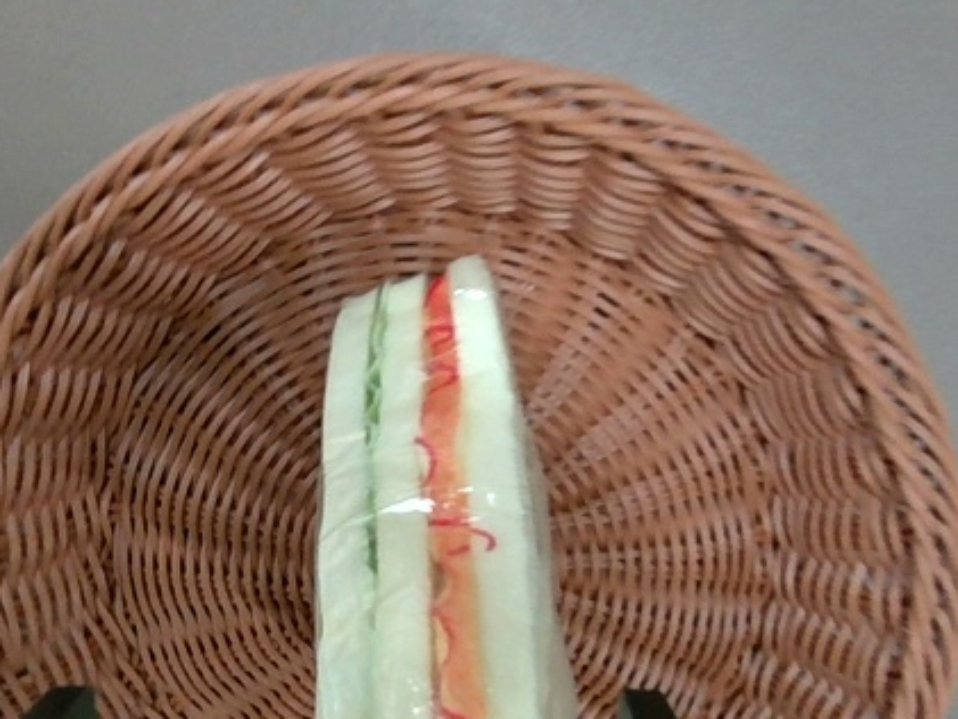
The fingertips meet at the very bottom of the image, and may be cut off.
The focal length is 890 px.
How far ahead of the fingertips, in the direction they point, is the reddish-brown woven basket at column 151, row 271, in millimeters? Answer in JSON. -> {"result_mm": 106}
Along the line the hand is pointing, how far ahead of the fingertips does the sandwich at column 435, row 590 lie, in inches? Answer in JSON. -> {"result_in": 1.3}
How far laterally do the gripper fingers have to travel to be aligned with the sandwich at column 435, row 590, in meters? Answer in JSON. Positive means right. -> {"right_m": 0.014}
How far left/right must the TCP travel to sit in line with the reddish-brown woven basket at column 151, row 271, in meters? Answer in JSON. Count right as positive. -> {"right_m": -0.068}
